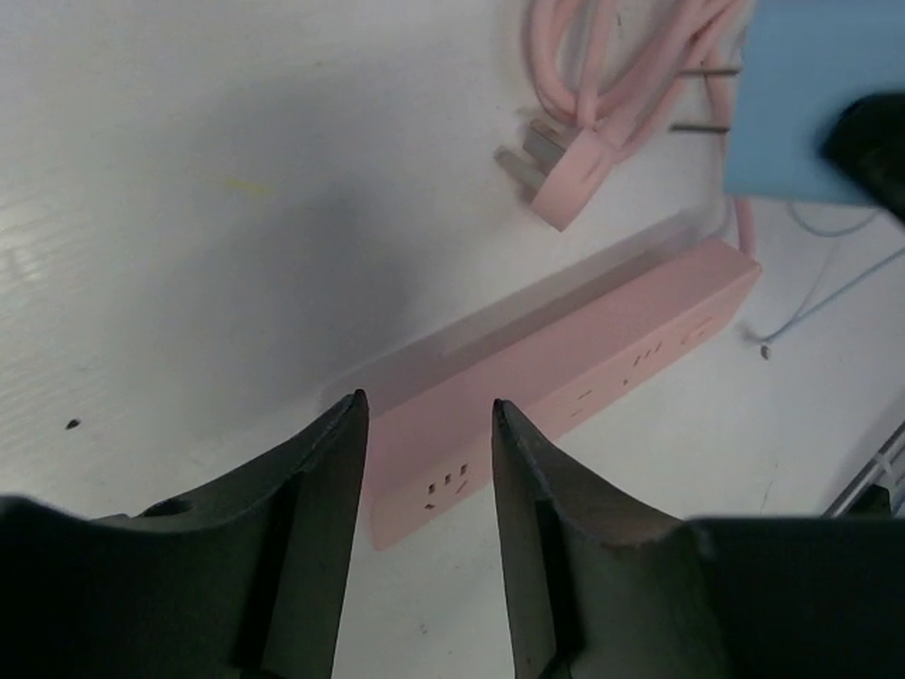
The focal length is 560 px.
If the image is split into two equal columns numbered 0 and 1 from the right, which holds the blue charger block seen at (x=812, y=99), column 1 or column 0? column 0
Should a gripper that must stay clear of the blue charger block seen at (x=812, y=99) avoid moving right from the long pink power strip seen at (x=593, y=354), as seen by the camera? yes
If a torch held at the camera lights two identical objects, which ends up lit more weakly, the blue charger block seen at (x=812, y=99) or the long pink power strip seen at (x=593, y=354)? the long pink power strip
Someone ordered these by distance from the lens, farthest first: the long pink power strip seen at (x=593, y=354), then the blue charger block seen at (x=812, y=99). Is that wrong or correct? correct
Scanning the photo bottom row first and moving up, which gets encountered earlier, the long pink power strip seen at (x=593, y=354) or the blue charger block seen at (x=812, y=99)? the long pink power strip
